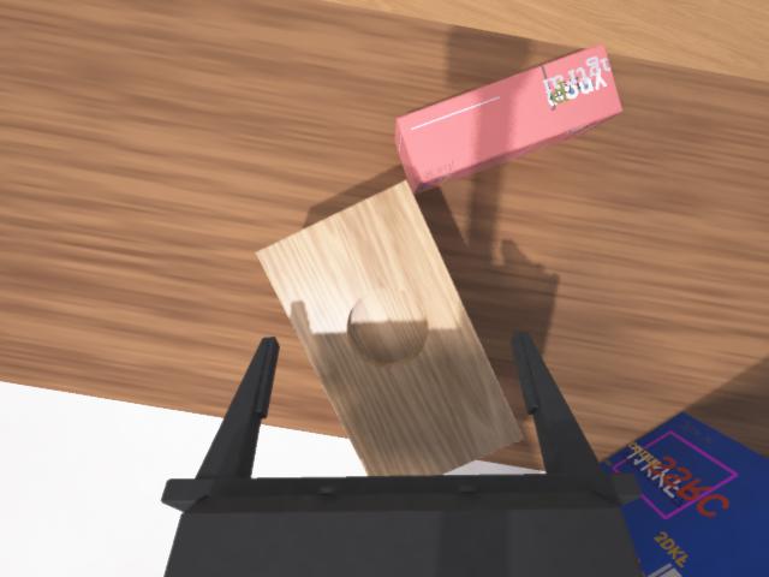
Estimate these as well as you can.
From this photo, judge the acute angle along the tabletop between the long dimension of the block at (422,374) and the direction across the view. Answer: 65 degrees
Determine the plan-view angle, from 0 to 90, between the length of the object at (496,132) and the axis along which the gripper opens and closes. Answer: 18 degrees
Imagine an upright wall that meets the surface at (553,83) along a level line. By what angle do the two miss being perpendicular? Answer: 0 degrees
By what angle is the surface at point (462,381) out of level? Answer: 0 degrees
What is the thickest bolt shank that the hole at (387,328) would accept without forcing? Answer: 3 centimeters
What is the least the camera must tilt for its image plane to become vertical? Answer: 84 degrees
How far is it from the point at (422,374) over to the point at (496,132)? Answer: 12 centimeters
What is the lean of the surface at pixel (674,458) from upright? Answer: 0 degrees
